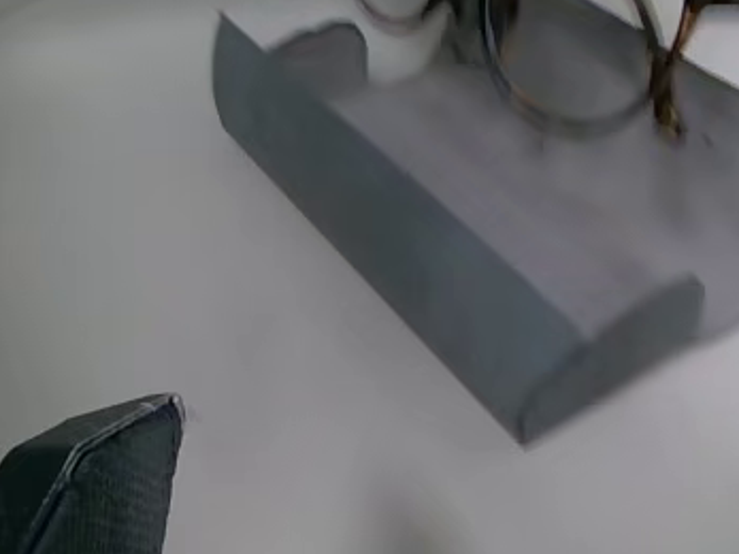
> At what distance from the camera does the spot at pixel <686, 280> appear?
7.7 in
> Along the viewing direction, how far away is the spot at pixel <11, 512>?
2.6 in
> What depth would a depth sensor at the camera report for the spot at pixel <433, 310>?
8.2 in
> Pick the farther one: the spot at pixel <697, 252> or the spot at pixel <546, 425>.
the spot at pixel <697, 252>
